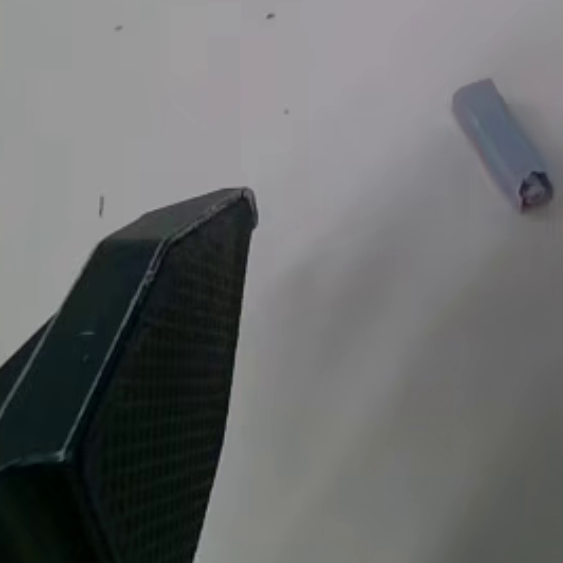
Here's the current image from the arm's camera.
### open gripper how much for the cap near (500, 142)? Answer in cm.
1.1 cm

